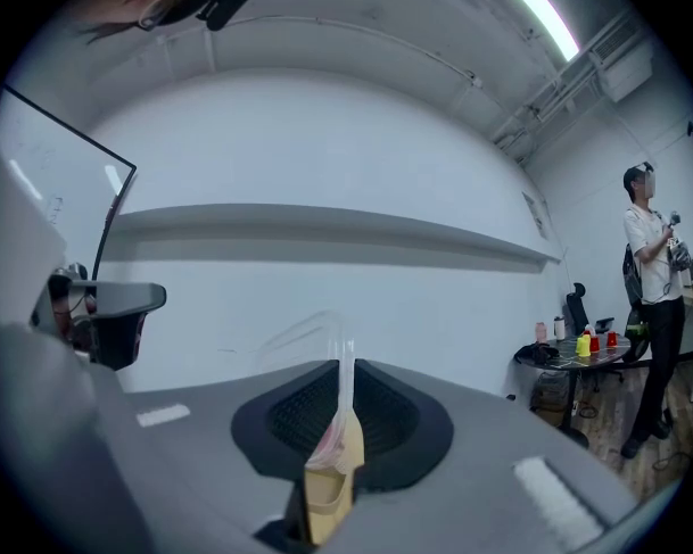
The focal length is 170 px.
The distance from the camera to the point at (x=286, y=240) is 672 mm.
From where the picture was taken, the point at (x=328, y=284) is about 669 mm away.
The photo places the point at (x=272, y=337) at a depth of 565 mm.
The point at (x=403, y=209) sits 653 mm from the camera.
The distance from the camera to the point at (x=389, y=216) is 641 mm.
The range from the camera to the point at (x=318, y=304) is 638 mm.
